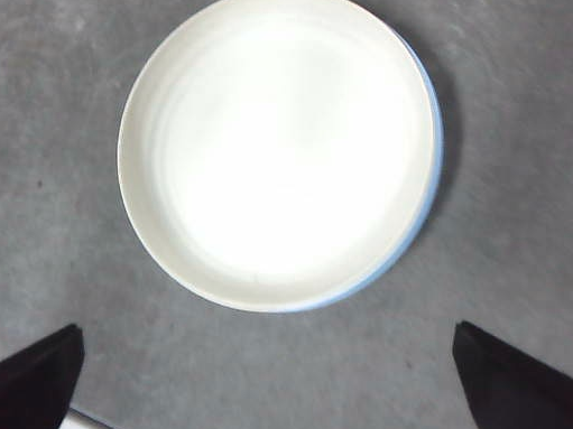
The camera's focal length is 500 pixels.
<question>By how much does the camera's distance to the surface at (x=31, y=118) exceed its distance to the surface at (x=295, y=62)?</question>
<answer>Approximately 73 millimeters.</answer>
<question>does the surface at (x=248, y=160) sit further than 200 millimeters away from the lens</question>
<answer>Yes.</answer>
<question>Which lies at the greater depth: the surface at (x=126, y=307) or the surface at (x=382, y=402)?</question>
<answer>The surface at (x=126, y=307) is the more distant one.</answer>
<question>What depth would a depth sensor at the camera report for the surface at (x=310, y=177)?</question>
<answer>I'd say 338 millimeters.</answer>
